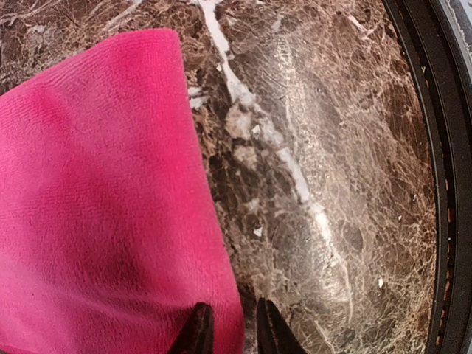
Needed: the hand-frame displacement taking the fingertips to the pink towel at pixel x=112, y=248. 0.047 m to the left, 0.027 m up, 0.006 m forward
